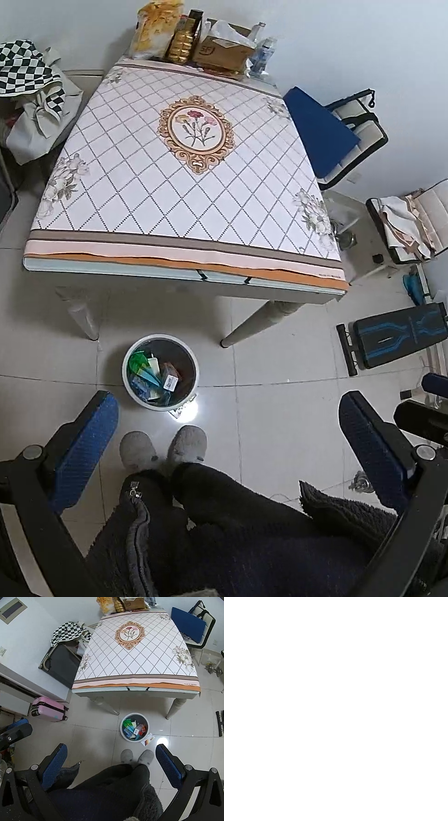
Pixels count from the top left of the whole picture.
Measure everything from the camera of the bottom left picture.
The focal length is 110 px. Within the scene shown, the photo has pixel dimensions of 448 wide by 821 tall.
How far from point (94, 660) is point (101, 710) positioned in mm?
783

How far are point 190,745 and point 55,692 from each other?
1.81 m

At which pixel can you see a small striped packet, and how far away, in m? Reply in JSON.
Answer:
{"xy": [147, 741], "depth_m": 1.055}

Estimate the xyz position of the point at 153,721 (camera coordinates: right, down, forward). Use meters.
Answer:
(0.454, 0.132, 1.103)

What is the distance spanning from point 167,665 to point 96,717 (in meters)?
1.05

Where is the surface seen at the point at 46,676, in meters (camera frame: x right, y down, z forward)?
(-0.850, -0.430, 1.143)

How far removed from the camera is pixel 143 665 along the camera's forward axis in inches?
19.69

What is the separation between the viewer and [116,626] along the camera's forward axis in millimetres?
702

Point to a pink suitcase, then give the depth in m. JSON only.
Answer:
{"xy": [48, 709], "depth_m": 1.180}

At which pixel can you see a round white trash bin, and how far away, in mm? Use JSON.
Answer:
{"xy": [122, 730], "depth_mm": 922}

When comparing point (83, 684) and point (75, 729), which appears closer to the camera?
point (83, 684)

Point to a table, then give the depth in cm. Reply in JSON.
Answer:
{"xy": [134, 665], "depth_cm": 51.7}

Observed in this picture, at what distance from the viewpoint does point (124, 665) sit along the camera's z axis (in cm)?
53.9

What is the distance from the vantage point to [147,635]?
562mm

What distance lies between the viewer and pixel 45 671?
1.09 meters

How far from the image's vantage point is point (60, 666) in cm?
118.9

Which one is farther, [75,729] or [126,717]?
[75,729]

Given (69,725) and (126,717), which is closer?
(126,717)

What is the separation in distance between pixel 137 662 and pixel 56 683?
1.22 meters

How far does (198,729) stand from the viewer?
0.89 metres

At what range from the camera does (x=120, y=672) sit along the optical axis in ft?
1.75
